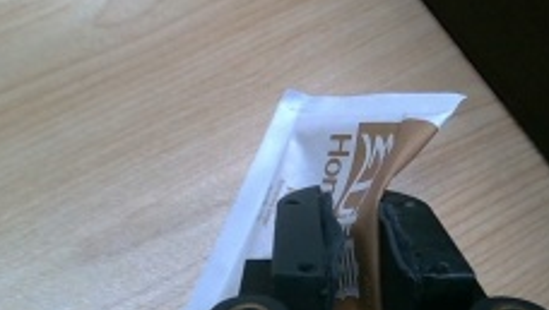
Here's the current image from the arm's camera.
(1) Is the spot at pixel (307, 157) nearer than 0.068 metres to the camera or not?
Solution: No
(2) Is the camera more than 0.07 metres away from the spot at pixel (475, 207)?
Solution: Yes
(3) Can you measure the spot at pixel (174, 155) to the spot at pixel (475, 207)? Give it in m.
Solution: 0.078
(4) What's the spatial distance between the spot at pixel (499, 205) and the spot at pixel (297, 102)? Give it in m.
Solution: 0.060
